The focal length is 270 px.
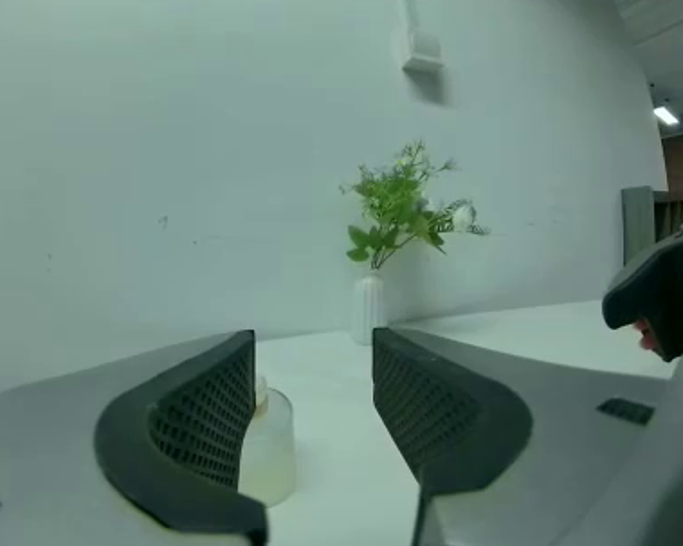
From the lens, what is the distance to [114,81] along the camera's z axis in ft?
1.104

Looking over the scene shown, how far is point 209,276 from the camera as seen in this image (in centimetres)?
46.3

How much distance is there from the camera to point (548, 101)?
2.139ft

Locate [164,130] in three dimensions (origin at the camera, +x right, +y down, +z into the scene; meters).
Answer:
(-0.325, -0.248, 0.389)

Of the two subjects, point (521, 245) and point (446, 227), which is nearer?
point (446, 227)

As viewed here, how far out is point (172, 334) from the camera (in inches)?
18.17

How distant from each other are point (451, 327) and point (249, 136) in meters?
0.551

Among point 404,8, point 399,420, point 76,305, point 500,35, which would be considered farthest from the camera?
point 500,35

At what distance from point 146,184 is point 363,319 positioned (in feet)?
1.501

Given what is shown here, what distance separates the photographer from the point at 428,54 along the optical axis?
46.6 cm

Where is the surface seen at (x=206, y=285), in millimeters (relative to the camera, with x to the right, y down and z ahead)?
(-241, 31, 464)

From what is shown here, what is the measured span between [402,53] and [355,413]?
0.674 meters

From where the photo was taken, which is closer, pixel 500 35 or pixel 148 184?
pixel 148 184

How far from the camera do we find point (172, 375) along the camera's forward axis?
0.075 m

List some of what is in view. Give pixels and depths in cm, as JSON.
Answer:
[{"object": "vase", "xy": [372, 305], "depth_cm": 47.9}, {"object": "bottle", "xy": [271, 444], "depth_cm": 18.6}]

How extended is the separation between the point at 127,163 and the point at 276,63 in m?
0.353

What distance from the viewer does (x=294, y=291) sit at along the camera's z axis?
0.512 metres

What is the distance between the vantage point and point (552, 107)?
25.96 inches
